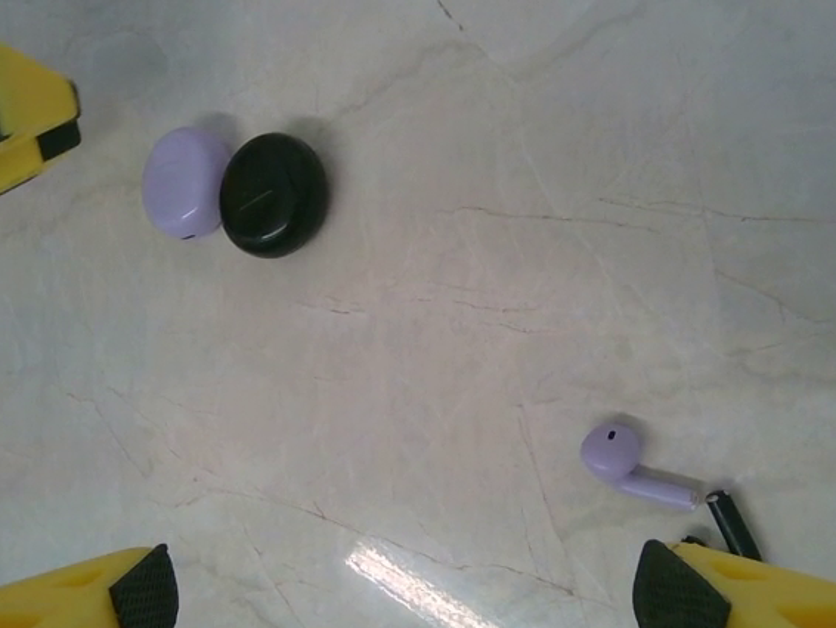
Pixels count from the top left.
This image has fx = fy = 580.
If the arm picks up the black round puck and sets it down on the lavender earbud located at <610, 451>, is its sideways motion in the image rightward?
yes

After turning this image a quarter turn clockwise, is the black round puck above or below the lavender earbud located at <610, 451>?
above

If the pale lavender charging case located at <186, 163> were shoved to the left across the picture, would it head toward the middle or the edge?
the edge

